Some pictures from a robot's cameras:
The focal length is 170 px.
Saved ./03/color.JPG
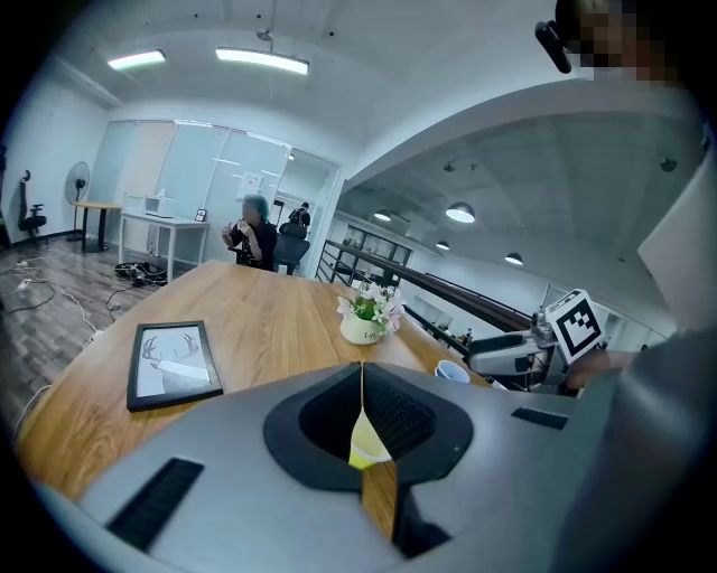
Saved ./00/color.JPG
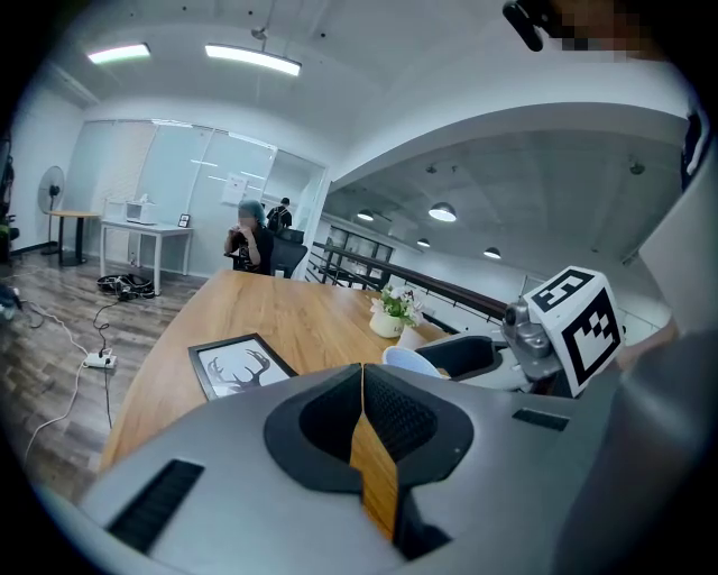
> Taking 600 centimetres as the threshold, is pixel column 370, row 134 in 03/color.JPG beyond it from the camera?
Nope.
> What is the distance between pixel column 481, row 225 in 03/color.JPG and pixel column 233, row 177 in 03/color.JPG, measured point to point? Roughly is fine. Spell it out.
Five hundred ninety-nine centimetres.
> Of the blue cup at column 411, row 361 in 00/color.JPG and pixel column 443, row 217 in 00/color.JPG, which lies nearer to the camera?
The blue cup at column 411, row 361 in 00/color.JPG.
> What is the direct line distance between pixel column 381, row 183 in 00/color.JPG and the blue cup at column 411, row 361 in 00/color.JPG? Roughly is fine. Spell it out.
Five hundred eight centimetres.
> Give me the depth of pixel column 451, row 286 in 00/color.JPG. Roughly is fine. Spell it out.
Ninety-one centimetres.
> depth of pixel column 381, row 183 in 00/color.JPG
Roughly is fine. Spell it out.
Four hundred twenty-nine centimetres.
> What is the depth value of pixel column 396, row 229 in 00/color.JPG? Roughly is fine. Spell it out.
Five hundred eighty-five centimetres.
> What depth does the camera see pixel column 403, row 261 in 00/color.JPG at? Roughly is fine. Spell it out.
Six hundred five centimetres.
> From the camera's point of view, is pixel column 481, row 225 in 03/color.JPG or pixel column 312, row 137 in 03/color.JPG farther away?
Pixel column 481, row 225 in 03/color.JPG.
